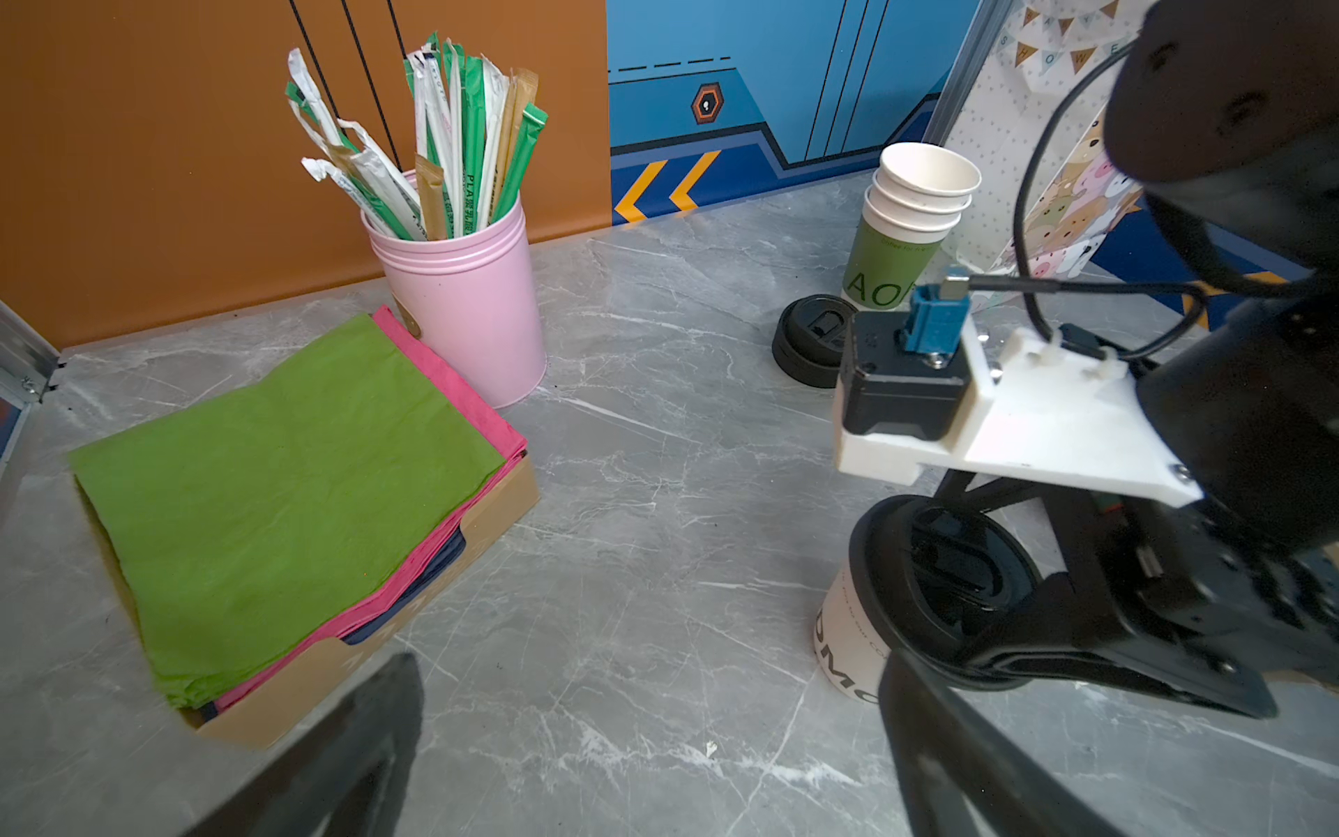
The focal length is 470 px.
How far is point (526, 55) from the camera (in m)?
0.48
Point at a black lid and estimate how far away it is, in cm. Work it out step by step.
Position in the image: (806, 341)
Edge pixels: (799, 381), (822, 294)
Size in pixels = √((822 − 799)² + (381 − 294)²) = 90 px
Actual size ≈ 8.6 cm
Depth = focal length × actual size ÷ size in pixels = 470 × 8.6 ÷ 90 = 44.9 cm
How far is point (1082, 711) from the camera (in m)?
0.29
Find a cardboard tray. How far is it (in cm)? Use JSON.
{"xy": [267, 713], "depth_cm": 25.2}
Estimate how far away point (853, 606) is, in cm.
24.3
